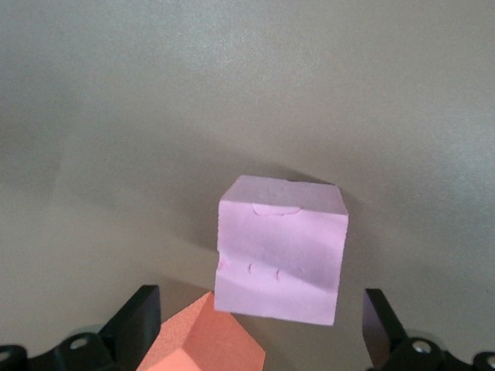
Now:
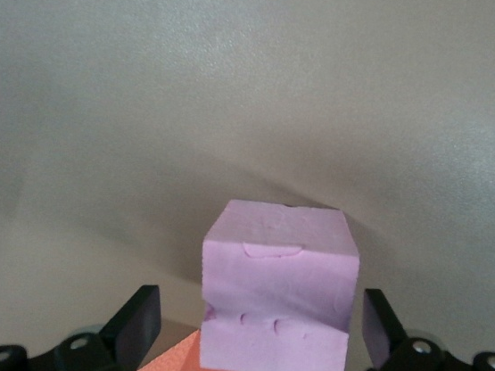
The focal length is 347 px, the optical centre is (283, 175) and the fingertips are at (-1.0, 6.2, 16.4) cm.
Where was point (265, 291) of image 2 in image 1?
[270, 244]
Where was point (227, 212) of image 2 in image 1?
[238, 183]
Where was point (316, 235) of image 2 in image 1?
[313, 201]
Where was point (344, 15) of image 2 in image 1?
[341, 16]
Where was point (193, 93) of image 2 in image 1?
[209, 81]
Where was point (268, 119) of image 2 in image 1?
[274, 105]
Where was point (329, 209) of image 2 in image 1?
[326, 184]
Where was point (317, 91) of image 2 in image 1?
[317, 81]
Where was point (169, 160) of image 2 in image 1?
[188, 140]
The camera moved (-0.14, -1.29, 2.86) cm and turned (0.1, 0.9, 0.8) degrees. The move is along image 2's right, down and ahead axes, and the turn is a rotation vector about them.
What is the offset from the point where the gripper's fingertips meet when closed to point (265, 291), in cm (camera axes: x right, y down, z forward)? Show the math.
In image 1: (270, 244)
Lens distortion: small
With the camera's turn undone = (270, 244) rotated by (-0.1, -0.9, -0.8) degrees = (266, 245)
Shift in y = 245 - 291 = -46 px
Pixels from centre = 245 - 175 = 70 px
Depth = (focal length * move down - pixels from centre * move ahead) / shift = (347 * (-1.29) - 70 * 2.86) / (-46) = (-447.63 - 200.2) / (-46) = -647.83 / (-46) = 14.1 cm
Right of the camera = (x - centre x) * depth / focal length = (265 - 283) * 14.1 / 347 = -0.7 cm
Down from the camera = (y - centre y) * depth / focal length = (291 - 175) * 14.1 / 347 = 4.7 cm
Offset = (right, down, depth) - fingertips = (-0.7, 4.7, 14.1) - (-1.0, 6.2, 16.4) = (0.3, -1.5, -2.3) cm
Between the fingers? maybe
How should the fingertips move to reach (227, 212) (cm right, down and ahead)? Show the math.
In image 1: (238, 183)
Lens distortion: small
With the camera's turn undone = (238, 183) rotated by (-0.1, -0.9, -0.8) degrees = (233, 184)
Shift in y = 184 - 212 = -28 px
Pixels from centre = 184 - 175 = 9 px
Depth = (focal length * move down - pixels from centre * move ahead) / shift = (347 * (-1.29) - 9 * 2.86) / (-28) = (-447.63 - 25.74) / (-28) = -473.37 / (-28) = 16.9 cm
Right of the camera = (x - centre x) * depth / focal length = (227 - 283) * 16.9 / 347 = -2.7 cm
Down from the camera = (y - centre y) * depth / focal length = (212 - 175) * 16.9 / 347 = 1.8 cm
Offset = (right, down, depth) - fingertips = (-2.7, 1.8, 16.9) - (-1.0, 6.2, 16.4) = (-1.7, -4.4, 0.5) cm
Between the fingers? no
